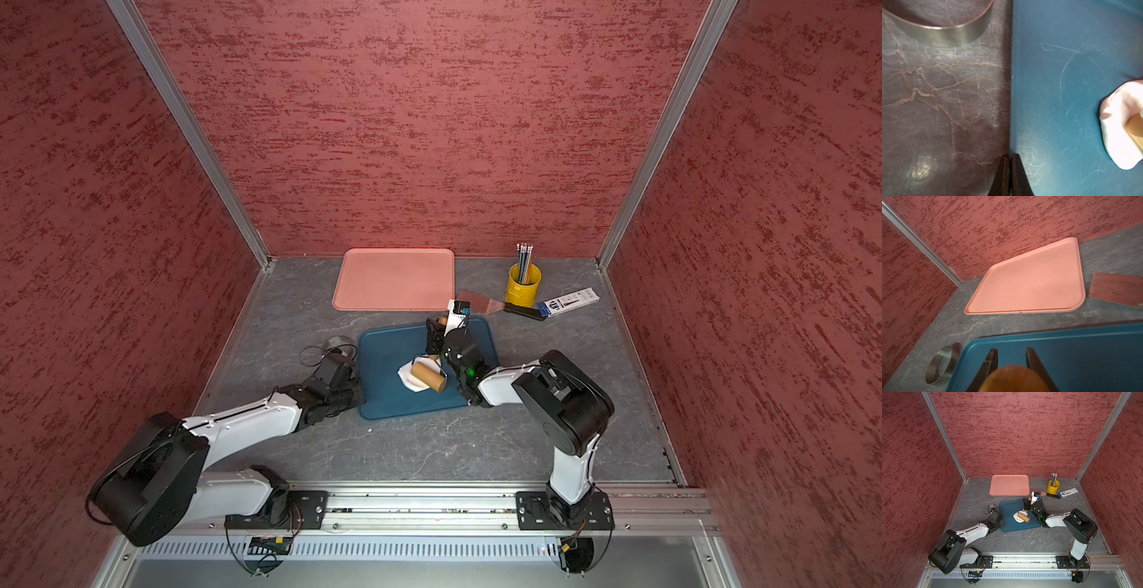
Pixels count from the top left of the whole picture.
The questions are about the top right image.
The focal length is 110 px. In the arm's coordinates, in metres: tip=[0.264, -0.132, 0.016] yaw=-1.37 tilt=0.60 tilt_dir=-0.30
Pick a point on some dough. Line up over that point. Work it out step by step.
Dough: pixel (1119, 122)
Going straight down, the gripper lands at: (1008, 155)
Gap right in the image ≈ 0.124 m
Gap up in the image ≈ 0.026 m
Image right, in the arm's axes = (cos(yaw), sin(yaw)) = (cos(-1.37), sin(-1.37)) = (0.199, -0.980)
Image up, in the arm's axes = (-sin(yaw), cos(yaw)) = (0.980, 0.199)
Move = gap right × image right + gap up × image up = 0.124 × (0.199, -0.980) + 0.026 × (0.980, 0.199) = (0.050, -0.116) m
Goal = tip + move = (0.264, -0.132) + (0.050, -0.116) = (0.314, -0.248) m
Distance to move = √(0.050² + (-0.116)²) = 0.126 m
Lined up already (within 0.02 m)? 0.126 ≥ 0.02, so no
